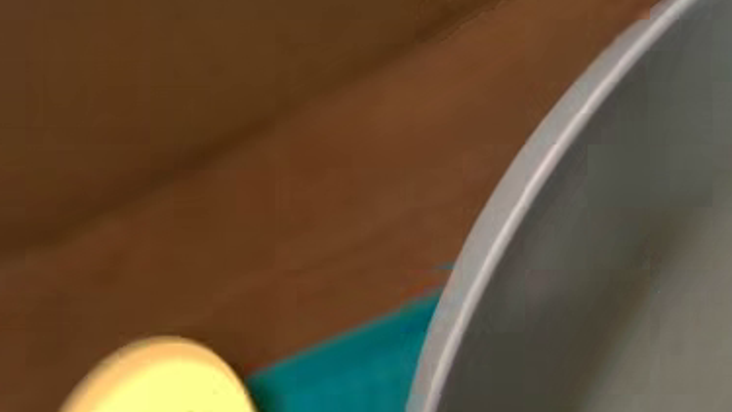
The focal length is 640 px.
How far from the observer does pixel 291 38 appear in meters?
0.512

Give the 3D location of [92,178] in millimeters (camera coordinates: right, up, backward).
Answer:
(-253, 25, -609)

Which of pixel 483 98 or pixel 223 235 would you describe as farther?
pixel 223 235

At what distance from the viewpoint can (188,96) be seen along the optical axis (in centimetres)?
54.4

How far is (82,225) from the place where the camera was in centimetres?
64.0

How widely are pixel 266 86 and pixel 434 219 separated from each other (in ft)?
0.666

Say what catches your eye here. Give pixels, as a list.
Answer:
- light blue plate (731, 266)

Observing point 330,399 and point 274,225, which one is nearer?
point 330,399

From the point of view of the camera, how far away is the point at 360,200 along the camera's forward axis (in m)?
0.476

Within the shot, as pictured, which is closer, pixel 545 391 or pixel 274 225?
pixel 545 391

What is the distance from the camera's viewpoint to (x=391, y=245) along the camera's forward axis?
44.0 cm

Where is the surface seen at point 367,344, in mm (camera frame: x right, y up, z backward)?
(2, -89, -403)

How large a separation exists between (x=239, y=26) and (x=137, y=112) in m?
0.123

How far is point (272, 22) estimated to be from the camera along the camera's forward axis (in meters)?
0.498

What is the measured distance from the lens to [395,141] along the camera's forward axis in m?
0.489

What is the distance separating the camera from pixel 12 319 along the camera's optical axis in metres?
0.621

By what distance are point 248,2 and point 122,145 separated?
188mm

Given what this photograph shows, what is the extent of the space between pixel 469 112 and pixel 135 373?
0.305m
